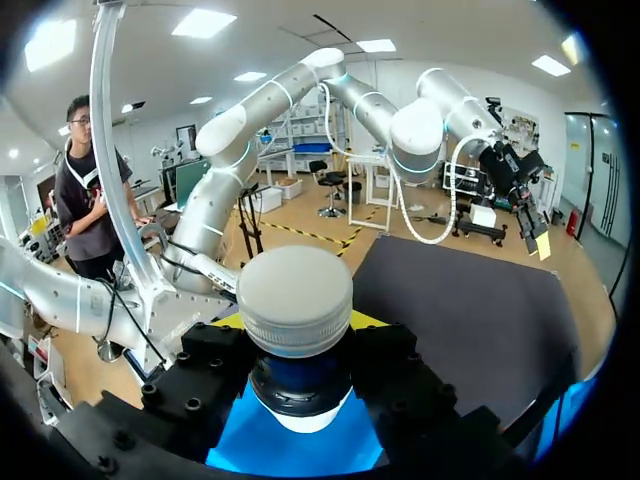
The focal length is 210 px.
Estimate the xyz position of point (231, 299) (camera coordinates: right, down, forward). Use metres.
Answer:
(-0.191, 0.162, 0.485)

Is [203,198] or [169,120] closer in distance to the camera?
[203,198]

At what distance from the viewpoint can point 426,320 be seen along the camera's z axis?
12.83 inches

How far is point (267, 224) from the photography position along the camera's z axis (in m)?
2.48

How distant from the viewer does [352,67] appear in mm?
3201

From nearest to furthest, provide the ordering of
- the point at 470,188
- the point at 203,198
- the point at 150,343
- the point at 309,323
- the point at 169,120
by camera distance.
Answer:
1. the point at 309,323
2. the point at 150,343
3. the point at 203,198
4. the point at 470,188
5. the point at 169,120

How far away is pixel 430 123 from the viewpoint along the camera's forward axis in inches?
11.10

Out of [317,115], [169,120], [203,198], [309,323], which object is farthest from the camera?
[169,120]

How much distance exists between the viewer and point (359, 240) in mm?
2032

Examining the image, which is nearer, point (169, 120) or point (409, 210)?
point (409, 210)

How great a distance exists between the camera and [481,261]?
437mm

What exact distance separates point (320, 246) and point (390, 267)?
1513mm

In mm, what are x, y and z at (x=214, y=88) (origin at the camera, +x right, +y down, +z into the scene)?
(-2239, -3479, 3793)

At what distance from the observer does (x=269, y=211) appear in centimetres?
281.9

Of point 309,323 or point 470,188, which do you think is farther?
point 470,188

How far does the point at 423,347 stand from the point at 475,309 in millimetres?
161

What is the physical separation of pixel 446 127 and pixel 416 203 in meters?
2.79

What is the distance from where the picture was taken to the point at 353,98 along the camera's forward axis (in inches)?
17.67

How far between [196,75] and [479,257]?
4.83 meters

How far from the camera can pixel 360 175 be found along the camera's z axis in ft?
12.47

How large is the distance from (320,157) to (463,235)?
3.11 m

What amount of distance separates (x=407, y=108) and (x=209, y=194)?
45.5 centimetres

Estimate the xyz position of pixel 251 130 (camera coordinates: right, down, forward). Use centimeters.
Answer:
(-13.4, -24.4, 44.3)
